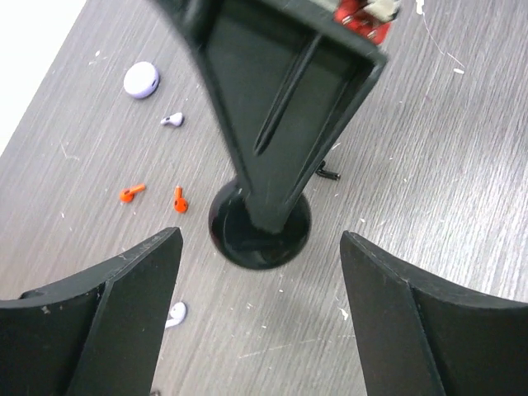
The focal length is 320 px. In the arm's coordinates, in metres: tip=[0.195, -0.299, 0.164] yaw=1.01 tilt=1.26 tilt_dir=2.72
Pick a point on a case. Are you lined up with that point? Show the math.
Case: pixel (247, 252)
Going straight down, the gripper lands at: (259, 236)
Offset right in the picture: about -0.006 m
Offset up in the picture: about -0.007 m
Picture right, in the arm's axes = (cos(yaw), sin(yaw)) = (cos(1.01), sin(1.01)) = (0.532, 0.847)
Picture up, in the arm's axes = (-sin(yaw), cos(yaw)) = (-0.847, 0.532)
Move = offset right * picture right + offset up * picture up = -0.006 * (0.532, 0.847) + (-0.007) * (-0.847, 0.532) = (0.003, -0.009) m
New position = tip + move = (0.195, -0.299) + (0.003, -0.009) = (0.198, -0.308) m
Distance to move = sqrt(0.003^2 + (-0.009)^2) = 0.009 m
Lined up (within 0.02 m)? 0.009 < 0.02, so yes
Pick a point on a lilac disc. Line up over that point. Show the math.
Lilac disc: pixel (140, 81)
Going straight down, the gripper lands at: (259, 236)
Offset right in the picture: about -0.219 m
Offset up in the picture: about 0.247 m
Picture right, in the arm's axes = (cos(yaw), sin(yaw)) = (cos(1.01), sin(1.01)) = (0.532, 0.847)
Picture up, in the arm's axes = (-sin(yaw), cos(yaw)) = (-0.847, 0.532)
Move = offset right * picture right + offset up * picture up = -0.219 * (0.532, 0.847) + 0.247 * (-0.847, 0.532) = (-0.326, -0.054) m
New position = tip + move = (0.195, -0.299) + (-0.326, -0.054) = (-0.131, -0.353) m
Distance to move = sqrt((-0.326)^2 + (-0.054)^2) = 0.330 m
Lined up before moving (within 0.02 m)? 0.330 >= 0.02, so no
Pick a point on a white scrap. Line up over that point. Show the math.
White scrap: pixel (172, 120)
Going straight down, the gripper lands at: (259, 236)
Offset right in the picture: about -0.168 m
Offset up in the picture: about 0.183 m
Picture right, in the arm's axes = (cos(yaw), sin(yaw)) = (cos(1.01), sin(1.01)) = (0.532, 0.847)
Picture up, in the arm's axes = (-sin(yaw), cos(yaw)) = (-0.847, 0.532)
Move = offset right * picture right + offset up * picture up = -0.168 * (0.532, 0.847) + 0.183 * (-0.847, 0.532) = (-0.244, -0.045) m
New position = tip + move = (0.195, -0.299) + (-0.244, -0.045) = (-0.049, -0.344) m
Distance to move = sqrt((-0.244)^2 + (-0.045)^2) = 0.248 m
Lined up before moving (within 0.02 m)? 0.248 >= 0.02, so no
